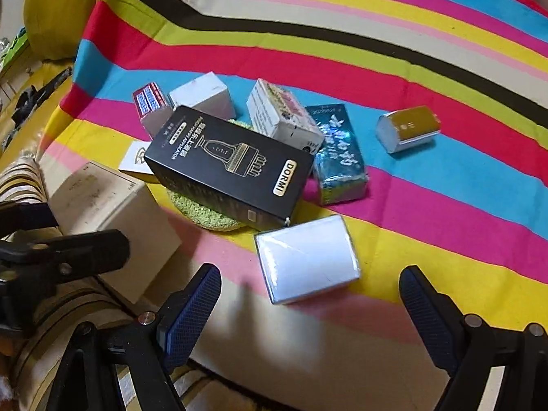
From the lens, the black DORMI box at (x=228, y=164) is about 4 in away.
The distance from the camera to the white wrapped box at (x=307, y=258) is 4 in.
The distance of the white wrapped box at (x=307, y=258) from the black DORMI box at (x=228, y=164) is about 2 in.
